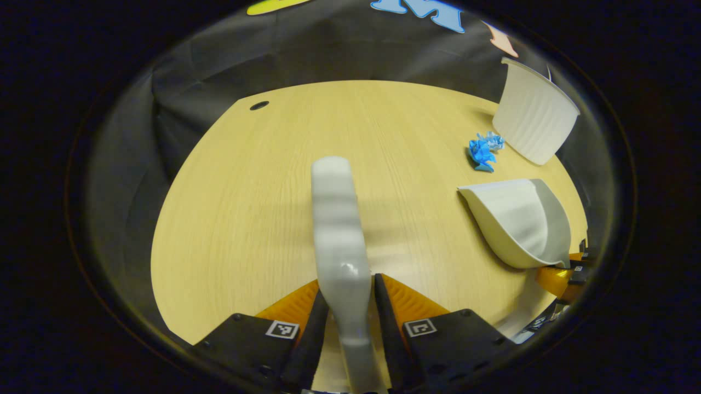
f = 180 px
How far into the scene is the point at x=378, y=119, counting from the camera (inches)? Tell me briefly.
The depth is 11.3 inches.
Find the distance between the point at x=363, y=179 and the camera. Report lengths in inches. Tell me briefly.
Roughly 8.2 inches.
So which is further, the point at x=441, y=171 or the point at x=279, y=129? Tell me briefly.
The point at x=279, y=129 is farther.
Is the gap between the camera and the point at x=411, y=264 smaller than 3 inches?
No
